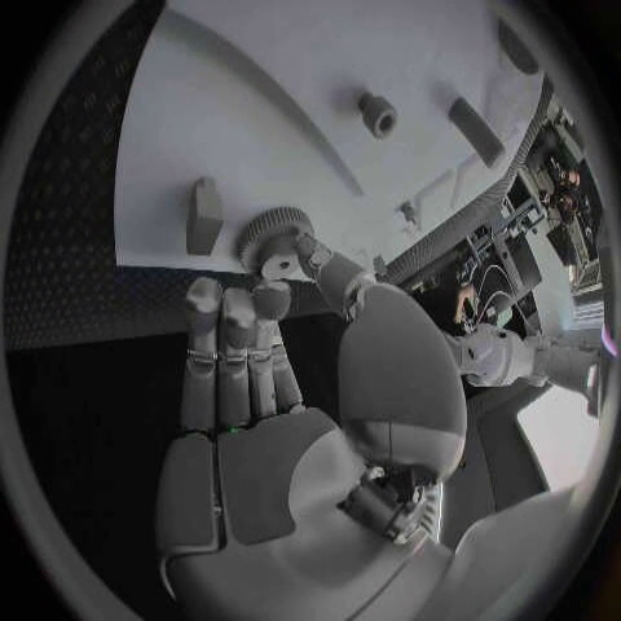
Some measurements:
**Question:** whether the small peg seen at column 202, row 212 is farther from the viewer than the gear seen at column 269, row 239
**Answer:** nope

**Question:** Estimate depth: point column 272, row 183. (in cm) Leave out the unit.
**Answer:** 9.1

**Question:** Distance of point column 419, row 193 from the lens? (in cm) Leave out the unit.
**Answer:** 15.0

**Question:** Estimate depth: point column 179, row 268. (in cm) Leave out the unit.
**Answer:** 11.4

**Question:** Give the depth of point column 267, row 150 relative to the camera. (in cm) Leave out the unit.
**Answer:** 7.3

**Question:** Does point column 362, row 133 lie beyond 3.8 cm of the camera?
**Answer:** yep

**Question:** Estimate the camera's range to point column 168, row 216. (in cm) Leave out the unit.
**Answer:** 7.4

